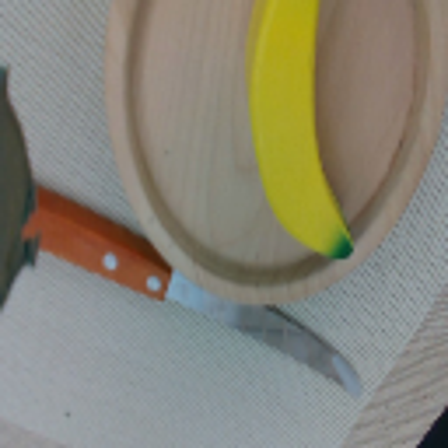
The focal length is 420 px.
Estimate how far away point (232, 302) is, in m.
0.20
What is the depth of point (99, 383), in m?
0.22
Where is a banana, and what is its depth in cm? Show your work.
Position in the image: (299, 120)
Edges: (252, 136), (314, 127)
Span in the image = √((314 − 252)² + (136 − 127)²) = 63 px
Actual span ≈ 2.1 cm
Distance = focal length × actual span / span in the image = 420 × 2.1 / 63 = 14.0 cm
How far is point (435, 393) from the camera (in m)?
0.22
